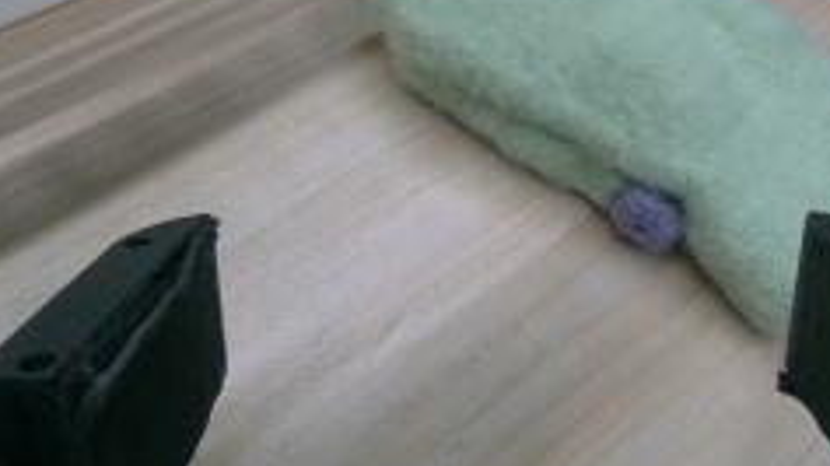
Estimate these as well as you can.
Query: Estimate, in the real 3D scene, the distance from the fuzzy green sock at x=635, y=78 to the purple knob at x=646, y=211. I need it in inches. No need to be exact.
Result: Roughly 1 in in a straight line.
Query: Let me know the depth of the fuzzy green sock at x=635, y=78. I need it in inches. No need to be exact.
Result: It's about 6 in away.
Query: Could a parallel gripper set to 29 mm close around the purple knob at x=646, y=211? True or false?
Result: True.
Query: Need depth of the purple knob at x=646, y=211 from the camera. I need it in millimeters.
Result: Estimated at 142 mm.
